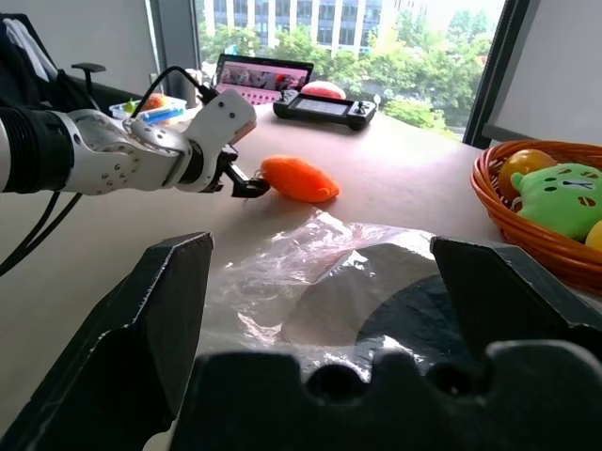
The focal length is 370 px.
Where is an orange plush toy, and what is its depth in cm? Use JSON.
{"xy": [292, 176], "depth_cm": 46.1}
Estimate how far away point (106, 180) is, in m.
0.30
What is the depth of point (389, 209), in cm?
47.7
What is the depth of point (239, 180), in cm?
43.4
